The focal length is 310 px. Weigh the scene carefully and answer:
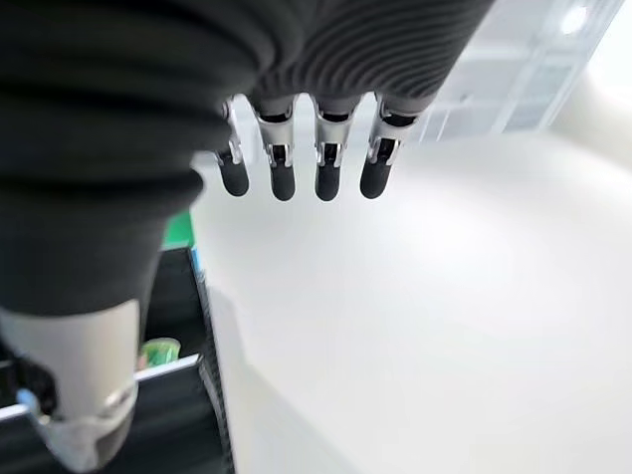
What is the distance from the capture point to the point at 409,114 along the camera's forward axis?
112 millimetres

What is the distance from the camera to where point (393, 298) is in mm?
796

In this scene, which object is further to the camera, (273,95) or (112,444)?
(273,95)

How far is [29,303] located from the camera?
5.2 centimetres

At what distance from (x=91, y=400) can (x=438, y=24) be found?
0.339 feet

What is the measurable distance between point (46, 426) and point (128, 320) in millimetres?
28

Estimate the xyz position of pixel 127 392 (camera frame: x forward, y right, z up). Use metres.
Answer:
(0.066, -0.041, -0.034)

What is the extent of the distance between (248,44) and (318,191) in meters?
0.16

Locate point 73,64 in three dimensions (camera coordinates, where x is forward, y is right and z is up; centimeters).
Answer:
(4.2, -3.3, 2.3)

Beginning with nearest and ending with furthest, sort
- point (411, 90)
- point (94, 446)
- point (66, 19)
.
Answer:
1. point (66, 19)
2. point (94, 446)
3. point (411, 90)

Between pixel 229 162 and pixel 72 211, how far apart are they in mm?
115

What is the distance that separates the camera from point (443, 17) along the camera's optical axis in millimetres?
68

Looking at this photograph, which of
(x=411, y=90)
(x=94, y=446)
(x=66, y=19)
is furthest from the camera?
(x=411, y=90)

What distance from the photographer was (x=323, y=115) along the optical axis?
0.14 meters

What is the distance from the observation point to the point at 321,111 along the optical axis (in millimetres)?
139

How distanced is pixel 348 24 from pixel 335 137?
0.09 m

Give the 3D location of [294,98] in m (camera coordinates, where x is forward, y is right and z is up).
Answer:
(0.132, -0.009, 0.057)

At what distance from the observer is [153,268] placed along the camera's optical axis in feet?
0.21

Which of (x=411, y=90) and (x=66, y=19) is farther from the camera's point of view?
(x=411, y=90)

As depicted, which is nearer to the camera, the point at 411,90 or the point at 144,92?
the point at 144,92

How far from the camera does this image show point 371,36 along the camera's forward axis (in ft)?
0.23

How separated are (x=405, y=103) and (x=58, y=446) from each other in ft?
0.40

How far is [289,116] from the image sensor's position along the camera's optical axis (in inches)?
5.60
